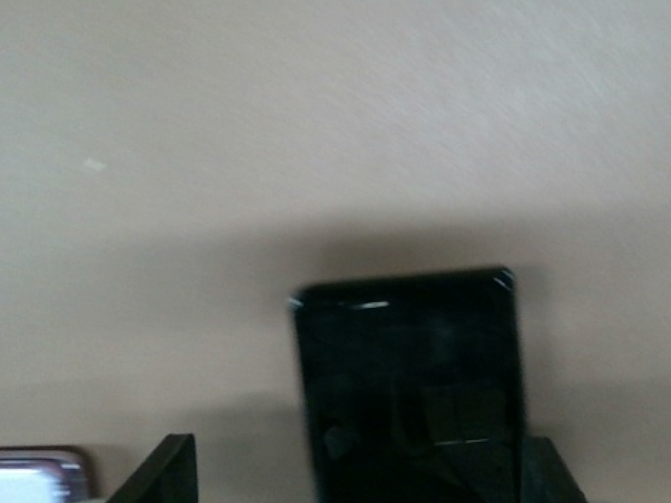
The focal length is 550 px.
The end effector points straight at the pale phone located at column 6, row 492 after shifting 121 mm left and 24 mm down.
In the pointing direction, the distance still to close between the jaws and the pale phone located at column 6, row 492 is 18 mm.
